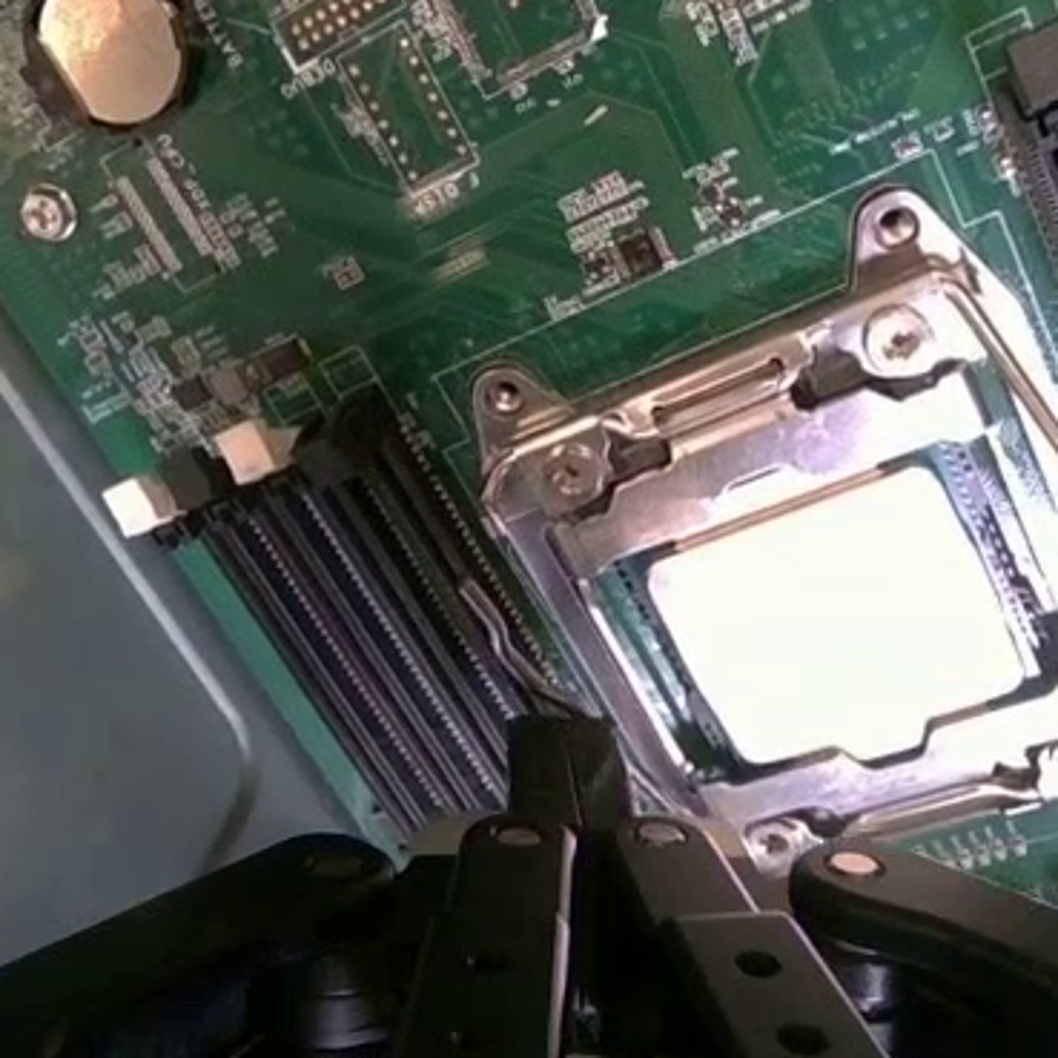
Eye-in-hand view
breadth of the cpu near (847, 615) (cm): 4.3
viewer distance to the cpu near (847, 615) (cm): 15.6
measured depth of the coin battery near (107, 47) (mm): 146
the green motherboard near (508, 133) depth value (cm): 14.6
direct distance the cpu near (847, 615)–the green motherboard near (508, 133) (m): 0.080
